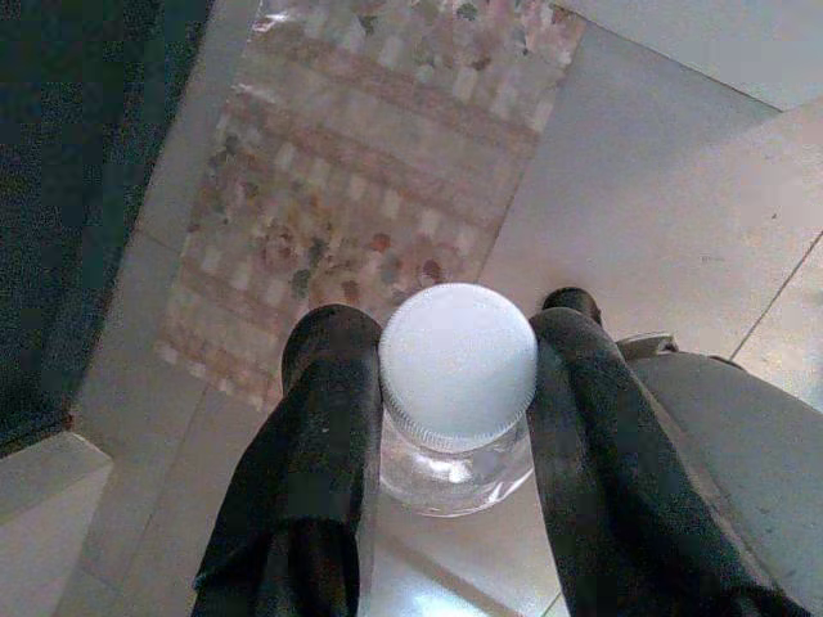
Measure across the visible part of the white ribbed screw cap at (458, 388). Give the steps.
Real size ≈ 2.9 cm
Edge pixels: (458, 284), (458, 450)
Apparent size = 450 - 284 = 166 px
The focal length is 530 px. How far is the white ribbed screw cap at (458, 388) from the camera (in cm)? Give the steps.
Distance from the camera = focal length · real size / apparent size = 530 · 2.9 / 166 = 9.3 cm
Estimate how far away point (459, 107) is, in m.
0.637
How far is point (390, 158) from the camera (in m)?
0.663
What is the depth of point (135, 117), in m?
0.671
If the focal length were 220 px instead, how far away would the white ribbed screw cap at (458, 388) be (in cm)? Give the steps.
Distance from the camera = focal length · real size / apparent size = 220 · 2.9 / 166 = 3.8 cm
